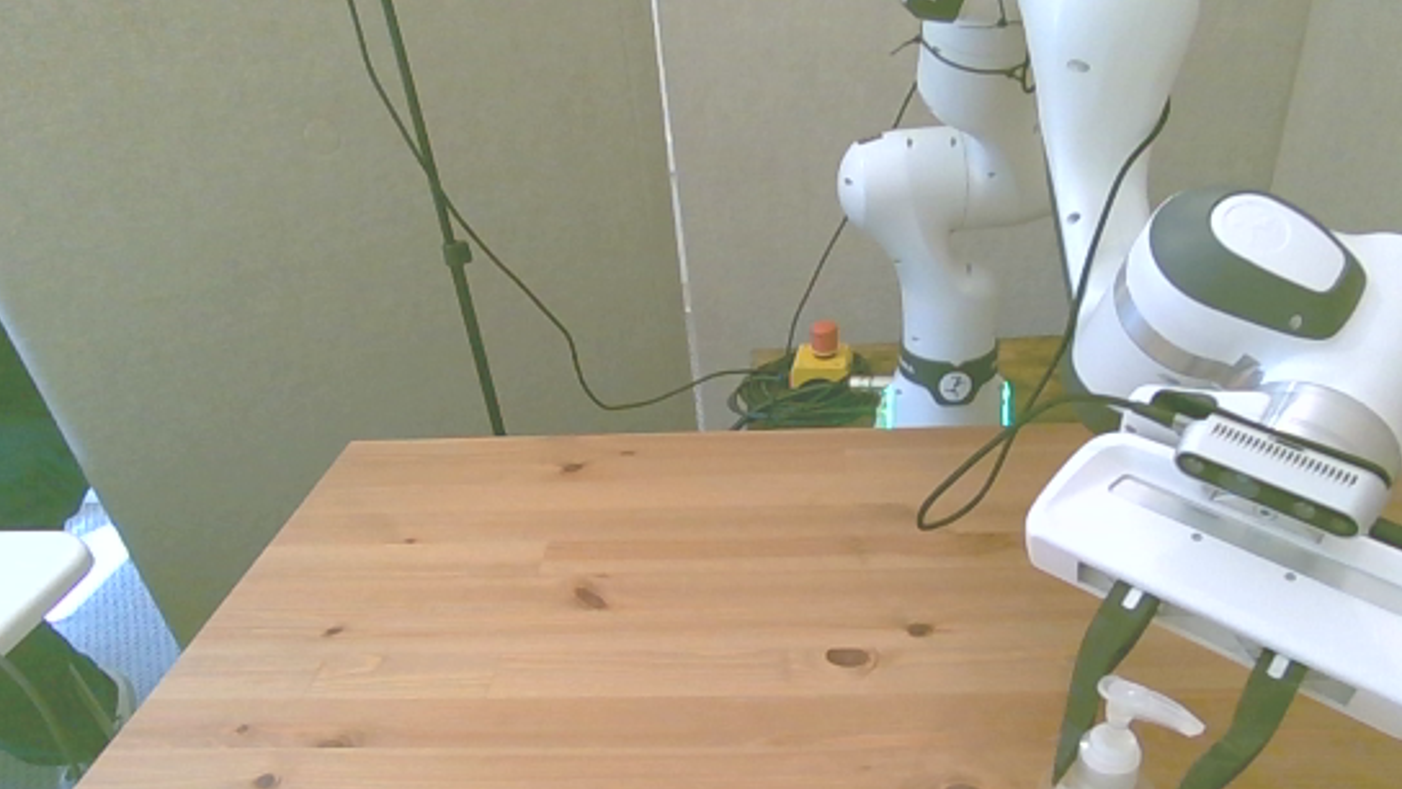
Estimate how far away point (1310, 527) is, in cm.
46.8
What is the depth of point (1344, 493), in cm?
46.3
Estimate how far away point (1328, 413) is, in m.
0.478
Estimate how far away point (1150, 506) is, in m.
0.502
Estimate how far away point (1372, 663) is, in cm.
43.3
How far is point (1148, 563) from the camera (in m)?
0.482
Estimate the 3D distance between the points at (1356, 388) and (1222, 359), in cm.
6.5
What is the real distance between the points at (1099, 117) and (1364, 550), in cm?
32.8
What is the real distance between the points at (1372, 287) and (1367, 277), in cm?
0.7
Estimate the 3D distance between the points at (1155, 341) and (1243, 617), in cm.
15.8
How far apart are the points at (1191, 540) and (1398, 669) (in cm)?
10.1
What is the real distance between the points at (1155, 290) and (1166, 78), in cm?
19.8
